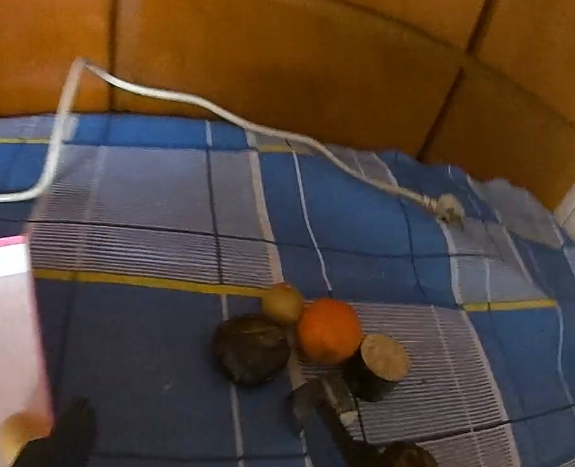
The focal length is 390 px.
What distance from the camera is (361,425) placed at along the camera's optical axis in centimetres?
20.2

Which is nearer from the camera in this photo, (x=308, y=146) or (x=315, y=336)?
(x=315, y=336)

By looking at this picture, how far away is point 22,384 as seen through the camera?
14.3 centimetres

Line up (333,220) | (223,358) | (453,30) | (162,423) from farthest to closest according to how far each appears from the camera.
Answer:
1. (453,30)
2. (333,220)
3. (223,358)
4. (162,423)

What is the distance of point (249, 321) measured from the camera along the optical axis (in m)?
0.200

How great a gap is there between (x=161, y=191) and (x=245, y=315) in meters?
0.131

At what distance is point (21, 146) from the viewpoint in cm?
27.2

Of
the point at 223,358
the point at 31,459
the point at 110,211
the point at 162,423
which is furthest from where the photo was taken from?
the point at 110,211

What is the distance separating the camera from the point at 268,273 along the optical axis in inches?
10.20

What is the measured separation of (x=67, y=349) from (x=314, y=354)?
0.135 metres

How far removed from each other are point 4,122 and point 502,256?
1.764 ft

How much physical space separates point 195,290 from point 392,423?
0.146 m

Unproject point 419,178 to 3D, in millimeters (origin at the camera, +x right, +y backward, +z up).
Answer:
(160, -448, 69)

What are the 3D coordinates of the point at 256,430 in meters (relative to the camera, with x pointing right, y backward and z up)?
(-0.012, -0.178, -0.099)

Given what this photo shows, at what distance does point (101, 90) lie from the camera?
33.9 centimetres

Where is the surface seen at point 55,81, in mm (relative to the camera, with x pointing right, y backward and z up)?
(-217, -318, 164)

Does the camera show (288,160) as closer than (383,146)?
Yes

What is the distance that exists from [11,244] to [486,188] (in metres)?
0.570

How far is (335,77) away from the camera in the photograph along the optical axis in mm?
394

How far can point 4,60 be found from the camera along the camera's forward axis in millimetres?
282

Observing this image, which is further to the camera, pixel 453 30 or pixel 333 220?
pixel 453 30

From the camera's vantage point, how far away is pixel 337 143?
1.481ft

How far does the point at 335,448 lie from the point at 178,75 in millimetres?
361
